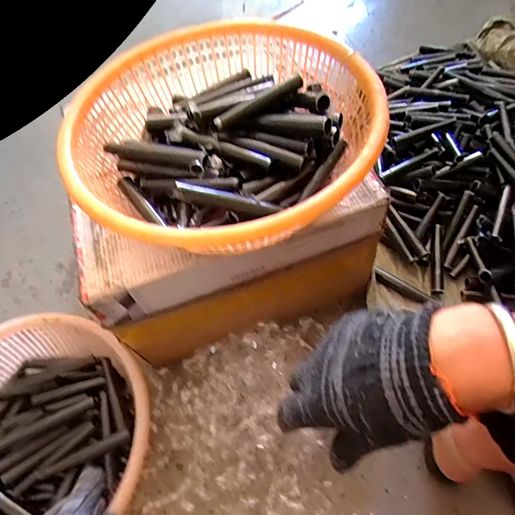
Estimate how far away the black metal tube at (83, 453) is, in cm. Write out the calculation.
Endpoints: (37, 479), (129, 435)
Physical size ≈ 16.4 cm
Apparent size = sqrt((129 - 37)^2 + (479 - 435)^2) = 102 px
Focal length ≈ 380 px
Depth = focal length * physical size / apparent size = 380 * 16.4 / 102 = 61.1 cm
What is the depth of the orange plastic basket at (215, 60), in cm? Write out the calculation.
Endpoints: (57, 136), (387, 136)
Physical size ≈ 45.9 cm
Apparent size = 387 - 57 = 330 px
Depth = focal length * physical size / apparent size = 380 * 45.9 / 330 = 52.9 cm
